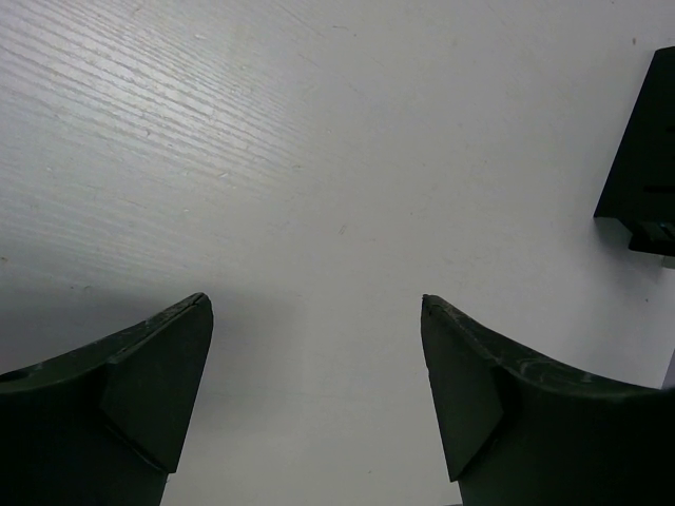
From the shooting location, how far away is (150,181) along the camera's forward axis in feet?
0.651

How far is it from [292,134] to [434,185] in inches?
4.56

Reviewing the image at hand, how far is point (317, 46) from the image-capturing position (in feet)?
0.756

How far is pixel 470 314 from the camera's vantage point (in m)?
0.345

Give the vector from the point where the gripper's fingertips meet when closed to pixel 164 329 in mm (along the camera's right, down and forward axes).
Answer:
(-38, 2, -42)

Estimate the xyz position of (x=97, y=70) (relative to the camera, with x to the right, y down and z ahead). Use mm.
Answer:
(-101, -82, 179)

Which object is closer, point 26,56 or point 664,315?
point 26,56

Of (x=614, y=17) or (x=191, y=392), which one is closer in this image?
(x=191, y=392)

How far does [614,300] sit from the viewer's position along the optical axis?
482mm

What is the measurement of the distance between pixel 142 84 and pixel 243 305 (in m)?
0.122

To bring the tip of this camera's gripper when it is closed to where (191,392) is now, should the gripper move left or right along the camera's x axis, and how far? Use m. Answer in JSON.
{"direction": "left", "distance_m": 0.038}

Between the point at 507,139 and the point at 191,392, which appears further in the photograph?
the point at 507,139

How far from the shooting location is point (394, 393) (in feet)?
1.032

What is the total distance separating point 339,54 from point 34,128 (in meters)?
0.158

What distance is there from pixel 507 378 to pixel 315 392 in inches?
8.40

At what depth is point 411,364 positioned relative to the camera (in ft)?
1.043

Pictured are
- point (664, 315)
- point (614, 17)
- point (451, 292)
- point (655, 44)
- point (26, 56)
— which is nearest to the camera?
point (26, 56)

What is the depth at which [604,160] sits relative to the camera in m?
0.415

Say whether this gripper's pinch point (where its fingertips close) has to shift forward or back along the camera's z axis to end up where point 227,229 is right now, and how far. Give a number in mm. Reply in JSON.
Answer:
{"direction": "forward", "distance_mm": 73}

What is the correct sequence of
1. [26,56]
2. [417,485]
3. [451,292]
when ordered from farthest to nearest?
[417,485]
[451,292]
[26,56]

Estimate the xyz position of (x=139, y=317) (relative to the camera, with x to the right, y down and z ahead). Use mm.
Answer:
(-95, 31, 207)

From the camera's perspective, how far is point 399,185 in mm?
279

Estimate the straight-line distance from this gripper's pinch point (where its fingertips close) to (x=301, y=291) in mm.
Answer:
106

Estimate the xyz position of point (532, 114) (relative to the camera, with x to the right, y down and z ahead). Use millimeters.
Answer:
(168, -118, 340)

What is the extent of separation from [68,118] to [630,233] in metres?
0.547

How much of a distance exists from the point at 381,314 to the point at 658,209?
0.972 ft

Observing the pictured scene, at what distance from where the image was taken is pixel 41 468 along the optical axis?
0.216 feet
